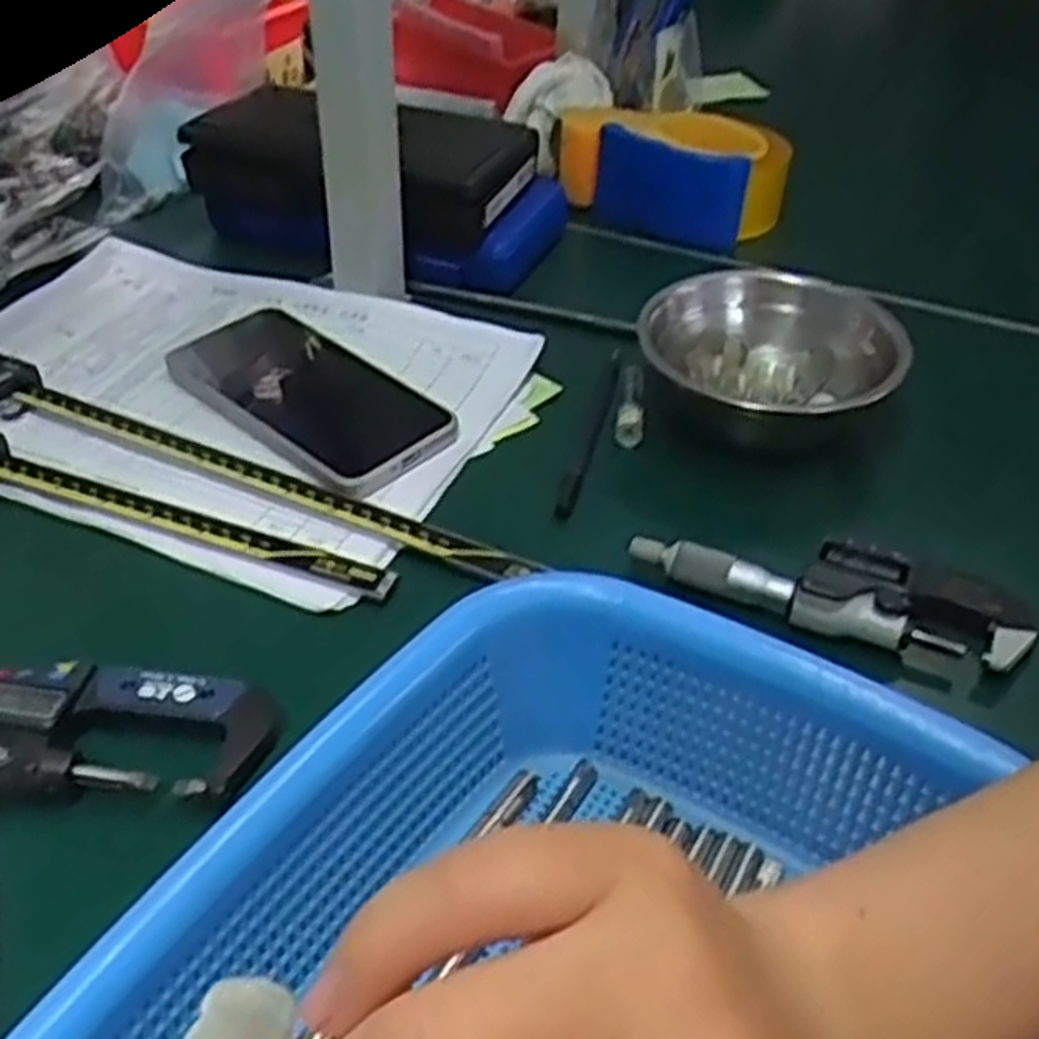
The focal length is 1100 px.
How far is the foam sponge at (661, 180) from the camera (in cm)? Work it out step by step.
Edge pixels: (558, 152), (784, 196)
True span across the view ≈ 15.0 cm
Span in the image = √((784 − 558)² + (196 − 152)²) = 230 px
Distance = focal length × true span / span in the image = 1100 × 15.0 / 230 = 71.7 cm
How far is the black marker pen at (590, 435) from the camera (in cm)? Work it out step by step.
Edge pixels: (620, 350), (558, 519)
True span across the view ≈ 9.0 cm
Span in the image = √((620 − 558)² + (519 − 350)²) = 180 px
Distance = focal length × true span / span in the image = 1100 × 9.0 / 180 = 55.0 cm
